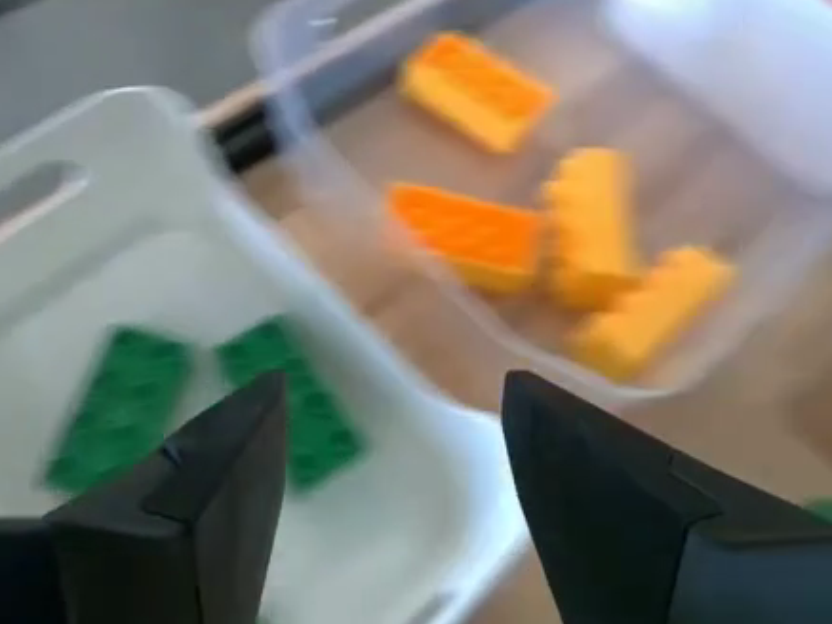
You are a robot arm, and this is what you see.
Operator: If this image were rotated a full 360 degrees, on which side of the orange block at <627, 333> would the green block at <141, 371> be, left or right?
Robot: Left.
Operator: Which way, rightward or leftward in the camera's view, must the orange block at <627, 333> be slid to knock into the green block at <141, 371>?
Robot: Leftward.
